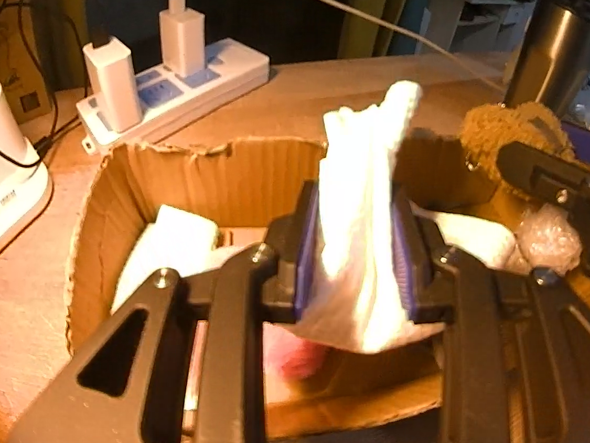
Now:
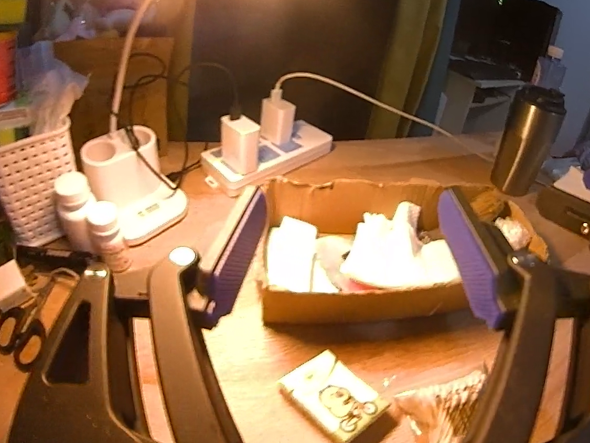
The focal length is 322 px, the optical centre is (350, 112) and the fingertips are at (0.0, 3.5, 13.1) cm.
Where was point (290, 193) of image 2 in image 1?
[159, 168]
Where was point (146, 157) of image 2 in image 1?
out of view
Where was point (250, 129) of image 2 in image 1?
[111, 58]
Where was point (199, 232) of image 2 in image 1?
[65, 227]
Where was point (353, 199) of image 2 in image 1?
[269, 170]
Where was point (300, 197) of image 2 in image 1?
[177, 173]
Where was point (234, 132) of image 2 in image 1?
[93, 66]
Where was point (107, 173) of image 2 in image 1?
out of view
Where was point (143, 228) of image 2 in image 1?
out of view
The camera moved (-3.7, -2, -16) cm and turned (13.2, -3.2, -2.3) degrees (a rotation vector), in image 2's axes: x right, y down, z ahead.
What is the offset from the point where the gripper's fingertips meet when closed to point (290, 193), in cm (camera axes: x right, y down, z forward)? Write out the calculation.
Match in image 1: (159, 168)
Lens distortion: too large to triangulate
Depth by eye ≈ 30.1 cm
Right of the camera ≈ -5.7 cm
Down from the camera ≈ 7.9 cm
Offset = (right, down, depth) - fingertips = (-5.7, 7.9, 30.1) - (0.0, 3.5, 13.1) = (-5.7, 4.4, 17.0) cm
If I closed now, would that point be between the fingertips? no
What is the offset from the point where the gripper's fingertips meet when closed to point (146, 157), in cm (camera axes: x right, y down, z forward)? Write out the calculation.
Match in image 1: out of view, so can't triangulate
Depth by eye ≈ 27.9 cm
Right of the camera ≈ -20.9 cm
Down from the camera ≈ 4.6 cm
Offset = (right, down, depth) - fingertips = (-20.9, 4.6, 27.9) - (0.0, 3.5, 13.1) = (-20.9, 1.1, 14.8) cm
If I closed now, would that point be between the fingertips? no
